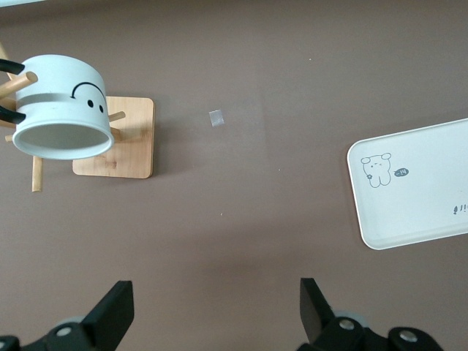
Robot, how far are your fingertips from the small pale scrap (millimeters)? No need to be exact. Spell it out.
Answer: four hundred forty-two millimetres
